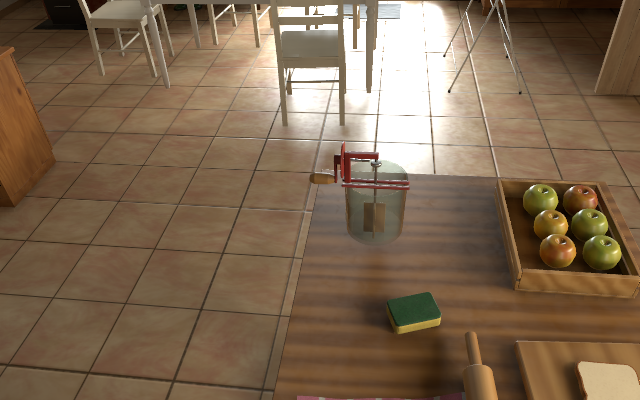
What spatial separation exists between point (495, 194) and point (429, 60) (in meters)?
2.976

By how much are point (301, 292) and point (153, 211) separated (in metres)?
1.837

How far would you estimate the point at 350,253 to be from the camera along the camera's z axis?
119.7cm

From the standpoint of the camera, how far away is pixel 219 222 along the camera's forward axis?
2.647 metres

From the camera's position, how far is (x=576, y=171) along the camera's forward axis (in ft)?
9.382

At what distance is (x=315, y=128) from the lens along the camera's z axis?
3.328 m

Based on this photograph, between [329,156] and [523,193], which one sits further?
[329,156]

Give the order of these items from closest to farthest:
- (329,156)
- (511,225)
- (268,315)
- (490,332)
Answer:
(490,332), (511,225), (268,315), (329,156)

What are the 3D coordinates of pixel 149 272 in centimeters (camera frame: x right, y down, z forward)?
(-78.9, 33.5, 239.2)

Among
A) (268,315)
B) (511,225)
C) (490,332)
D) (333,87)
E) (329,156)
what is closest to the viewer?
(490,332)

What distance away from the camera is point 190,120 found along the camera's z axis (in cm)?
347.3

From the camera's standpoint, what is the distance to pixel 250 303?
2224 millimetres

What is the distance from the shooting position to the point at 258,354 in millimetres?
2023

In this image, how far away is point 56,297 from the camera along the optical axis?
7.532 feet

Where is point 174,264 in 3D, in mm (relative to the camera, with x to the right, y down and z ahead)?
(-683, 303, 2426)

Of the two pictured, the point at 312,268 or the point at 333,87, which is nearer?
the point at 312,268

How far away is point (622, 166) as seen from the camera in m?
2.878

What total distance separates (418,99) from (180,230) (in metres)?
1.887

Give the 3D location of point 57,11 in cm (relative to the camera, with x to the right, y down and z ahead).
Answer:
(-251.0, -180.3, 494.4)

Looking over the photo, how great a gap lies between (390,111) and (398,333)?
8.558 ft

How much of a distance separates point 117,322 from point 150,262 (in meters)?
0.351

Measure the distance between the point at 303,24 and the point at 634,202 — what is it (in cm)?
200.1

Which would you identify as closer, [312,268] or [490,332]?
[490,332]
